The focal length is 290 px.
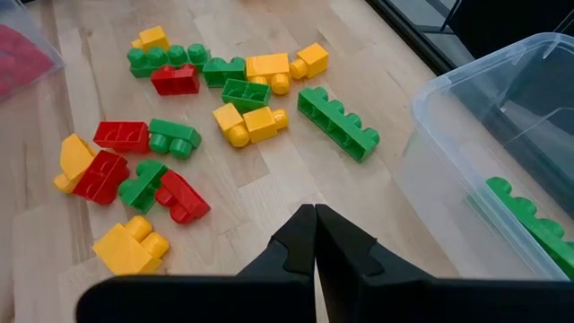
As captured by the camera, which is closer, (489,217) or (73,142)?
(489,217)

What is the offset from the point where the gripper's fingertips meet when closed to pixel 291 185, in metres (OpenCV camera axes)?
(-0.006, 0.010, 0.268)

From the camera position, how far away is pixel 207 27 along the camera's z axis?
1.702ft

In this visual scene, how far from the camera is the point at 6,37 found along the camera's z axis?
40.7cm

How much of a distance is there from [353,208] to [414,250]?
8.4 cm

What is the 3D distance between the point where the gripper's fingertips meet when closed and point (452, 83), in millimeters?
218

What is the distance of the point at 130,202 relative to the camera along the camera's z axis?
13.49 inches

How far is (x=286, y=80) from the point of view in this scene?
0.42m

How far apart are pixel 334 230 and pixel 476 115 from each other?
0.36 metres

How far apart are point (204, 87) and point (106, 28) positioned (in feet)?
0.83

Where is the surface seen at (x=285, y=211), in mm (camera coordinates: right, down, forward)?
(-3, 60, 362)

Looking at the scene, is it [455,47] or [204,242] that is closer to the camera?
[204,242]

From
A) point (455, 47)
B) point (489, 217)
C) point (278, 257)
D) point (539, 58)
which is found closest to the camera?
point (278, 257)

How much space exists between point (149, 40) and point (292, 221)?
0.49 metres

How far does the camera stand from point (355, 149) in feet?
1.26

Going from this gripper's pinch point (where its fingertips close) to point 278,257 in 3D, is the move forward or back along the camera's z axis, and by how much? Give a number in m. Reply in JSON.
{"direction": "back", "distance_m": 0.045}

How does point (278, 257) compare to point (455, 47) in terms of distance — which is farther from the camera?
point (455, 47)

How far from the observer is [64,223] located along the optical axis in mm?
365

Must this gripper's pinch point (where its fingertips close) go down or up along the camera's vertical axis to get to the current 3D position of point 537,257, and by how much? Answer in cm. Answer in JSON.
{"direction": "down", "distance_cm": 4.4}

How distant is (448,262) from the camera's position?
328 mm

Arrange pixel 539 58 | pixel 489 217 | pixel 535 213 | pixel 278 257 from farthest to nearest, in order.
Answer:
pixel 535 213
pixel 539 58
pixel 489 217
pixel 278 257

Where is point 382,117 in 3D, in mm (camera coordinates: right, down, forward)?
(136, -67, 418)

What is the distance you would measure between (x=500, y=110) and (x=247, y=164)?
328 mm

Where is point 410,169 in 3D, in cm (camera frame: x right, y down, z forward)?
(13.6, 0.7, 32.2)

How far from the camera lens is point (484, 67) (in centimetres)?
26.2

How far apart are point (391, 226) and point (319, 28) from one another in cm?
35.6

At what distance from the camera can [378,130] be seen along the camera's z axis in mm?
409
